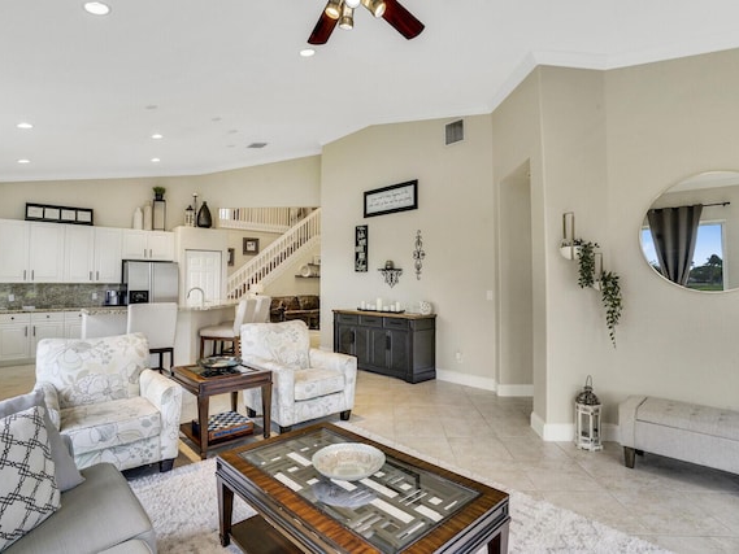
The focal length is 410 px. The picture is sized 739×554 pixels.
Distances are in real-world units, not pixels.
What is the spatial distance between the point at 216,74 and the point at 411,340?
3.65 metres

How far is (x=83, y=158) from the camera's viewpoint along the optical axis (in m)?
6.35

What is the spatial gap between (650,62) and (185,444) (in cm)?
488

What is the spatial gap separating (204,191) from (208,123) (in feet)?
9.72

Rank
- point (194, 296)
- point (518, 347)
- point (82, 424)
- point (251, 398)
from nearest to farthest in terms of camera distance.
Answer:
point (82, 424), point (251, 398), point (518, 347), point (194, 296)

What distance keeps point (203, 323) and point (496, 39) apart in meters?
5.09

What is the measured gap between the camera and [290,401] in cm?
348

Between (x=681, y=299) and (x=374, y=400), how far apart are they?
2.96 m

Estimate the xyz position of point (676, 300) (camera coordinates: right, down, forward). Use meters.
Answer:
(2.42, 0.19, 3.29)

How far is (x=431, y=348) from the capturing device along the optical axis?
17.9 feet

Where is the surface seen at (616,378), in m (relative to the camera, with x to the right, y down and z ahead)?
(2.07, 0.85, 3.49)

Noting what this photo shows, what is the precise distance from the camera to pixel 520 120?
412 centimetres

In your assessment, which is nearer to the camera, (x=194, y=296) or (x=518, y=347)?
(x=518, y=347)

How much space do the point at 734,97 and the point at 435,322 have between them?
3577mm

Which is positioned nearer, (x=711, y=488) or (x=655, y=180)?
(x=711, y=488)

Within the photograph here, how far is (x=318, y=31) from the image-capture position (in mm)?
2628

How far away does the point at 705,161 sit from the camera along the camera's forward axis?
320 centimetres

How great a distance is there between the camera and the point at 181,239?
7710mm

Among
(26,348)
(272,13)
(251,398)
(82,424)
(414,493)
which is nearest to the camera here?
(414,493)

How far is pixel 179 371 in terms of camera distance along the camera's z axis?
3.35m

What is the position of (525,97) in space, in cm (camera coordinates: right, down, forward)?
(149, -172, 398)

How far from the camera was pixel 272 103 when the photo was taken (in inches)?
195
